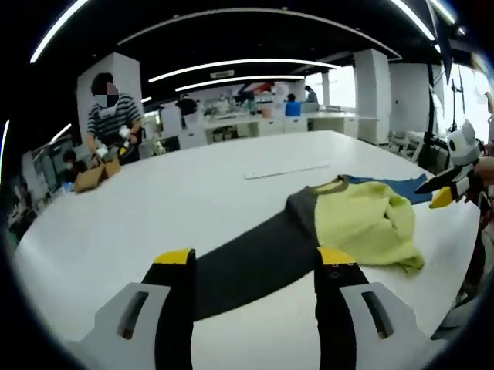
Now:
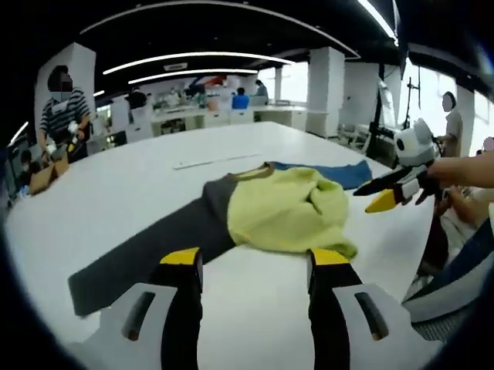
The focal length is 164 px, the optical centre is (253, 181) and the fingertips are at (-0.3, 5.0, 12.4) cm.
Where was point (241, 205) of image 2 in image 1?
[326, 219]
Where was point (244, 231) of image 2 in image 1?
[335, 245]
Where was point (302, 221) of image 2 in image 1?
[382, 236]
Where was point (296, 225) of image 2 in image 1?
[378, 239]
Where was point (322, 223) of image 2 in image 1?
[397, 237]
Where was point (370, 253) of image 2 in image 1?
[433, 264]
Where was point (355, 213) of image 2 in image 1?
[420, 227]
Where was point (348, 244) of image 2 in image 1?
[419, 256]
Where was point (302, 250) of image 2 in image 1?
[386, 263]
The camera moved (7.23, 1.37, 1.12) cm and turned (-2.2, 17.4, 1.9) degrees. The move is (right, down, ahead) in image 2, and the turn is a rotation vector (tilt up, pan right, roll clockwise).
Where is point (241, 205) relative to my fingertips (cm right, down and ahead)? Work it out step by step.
Match in image 1: (326, 219)
Lens distortion: too large to triangulate
Depth by eye: about 30.6 cm
Right of the camera: about -2.4 cm
Down from the camera: about 4.5 cm
From the fingertips = (right, down, depth) - fingertips = (-2.4, 4.5, 30.6) - (-0.3, 5.0, 12.4) = (-2.1, -0.5, 18.2) cm
Between the fingers? no
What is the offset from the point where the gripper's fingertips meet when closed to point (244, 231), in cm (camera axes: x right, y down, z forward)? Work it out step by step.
Match in image 1: (335, 245)
Lens distortion: too large to triangulate
Depth by eye: about 23.9 cm
Right of the camera: about -1.5 cm
Down from the camera: about 7.6 cm
From the fingertips = (right, down, depth) - fingertips = (-1.5, 7.6, 23.9) - (-0.3, 5.0, 12.4) = (-1.2, 2.6, 11.5) cm
Between the fingers? no
